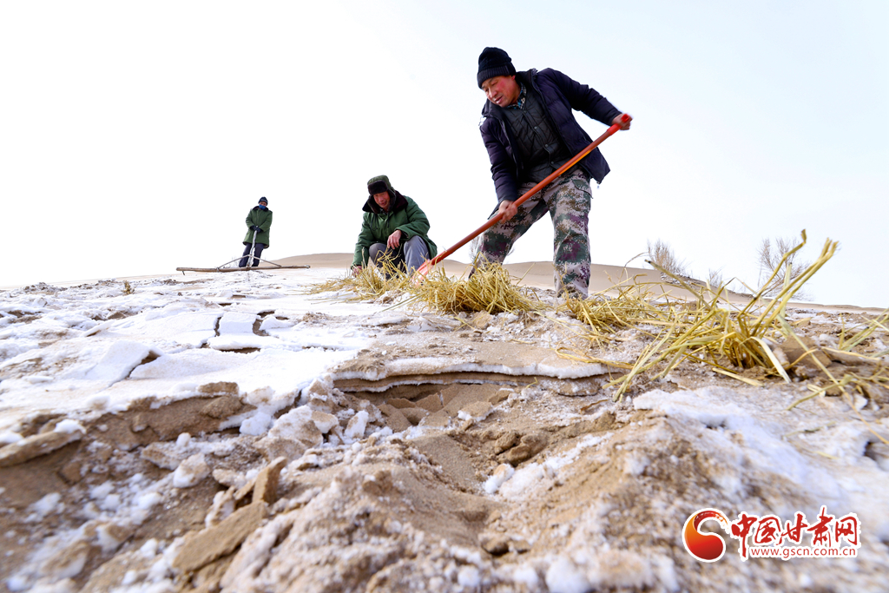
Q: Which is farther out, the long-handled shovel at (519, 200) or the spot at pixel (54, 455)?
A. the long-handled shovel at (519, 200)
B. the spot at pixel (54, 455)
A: A
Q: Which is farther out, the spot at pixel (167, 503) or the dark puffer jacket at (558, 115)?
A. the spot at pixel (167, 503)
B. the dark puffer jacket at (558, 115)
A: B
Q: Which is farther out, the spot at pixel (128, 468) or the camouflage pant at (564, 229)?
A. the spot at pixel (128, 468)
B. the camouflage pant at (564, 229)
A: B
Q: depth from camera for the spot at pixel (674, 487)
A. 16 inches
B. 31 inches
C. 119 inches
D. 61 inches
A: B
